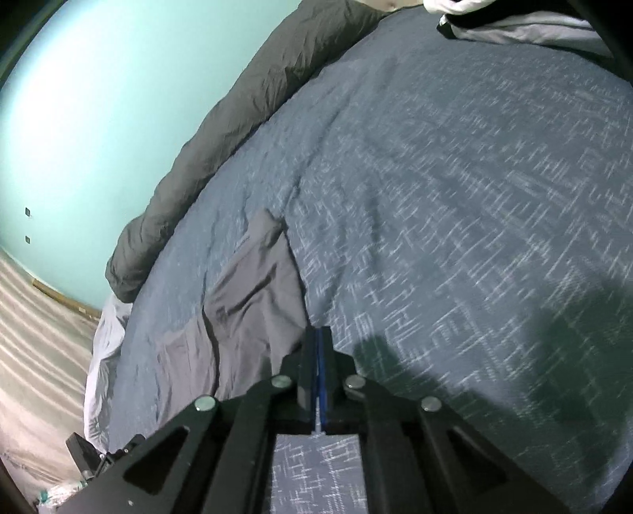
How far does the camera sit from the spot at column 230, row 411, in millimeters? It's about 67 millimeters away.
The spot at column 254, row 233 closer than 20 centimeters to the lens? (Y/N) N.
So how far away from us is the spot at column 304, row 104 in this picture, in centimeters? I'd say 54.4 centimeters.
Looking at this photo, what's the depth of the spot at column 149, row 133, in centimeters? 88.8 centimeters, roughly.
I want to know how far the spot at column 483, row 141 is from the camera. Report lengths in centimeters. Close to 13.7 centimeters.
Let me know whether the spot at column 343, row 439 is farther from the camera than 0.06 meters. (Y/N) Y.
